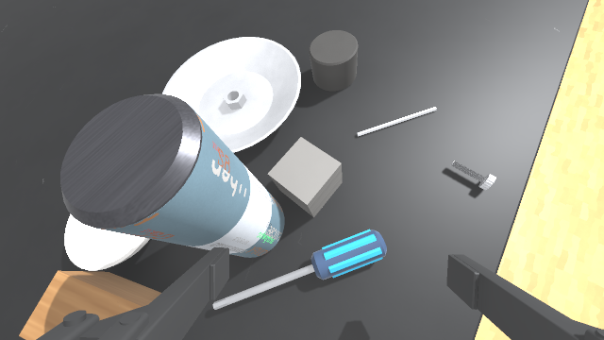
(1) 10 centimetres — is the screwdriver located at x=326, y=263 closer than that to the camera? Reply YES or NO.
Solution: NO.
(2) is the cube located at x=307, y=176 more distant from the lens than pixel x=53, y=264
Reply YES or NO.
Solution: NO.
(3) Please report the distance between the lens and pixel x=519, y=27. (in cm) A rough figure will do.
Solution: 24 centimetres.
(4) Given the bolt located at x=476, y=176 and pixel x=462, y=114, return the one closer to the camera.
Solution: The bolt located at x=476, y=176.
